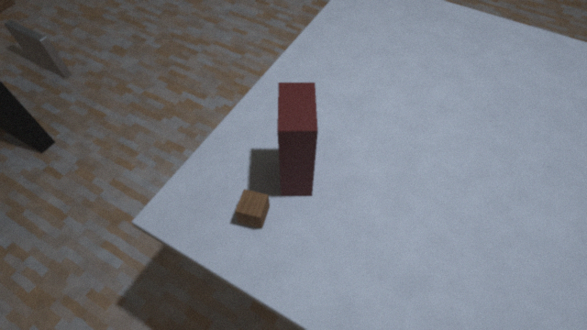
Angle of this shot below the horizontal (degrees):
56
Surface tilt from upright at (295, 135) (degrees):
2
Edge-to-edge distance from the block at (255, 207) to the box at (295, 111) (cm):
3
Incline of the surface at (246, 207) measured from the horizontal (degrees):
0
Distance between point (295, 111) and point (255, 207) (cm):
21
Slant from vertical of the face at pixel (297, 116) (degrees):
90
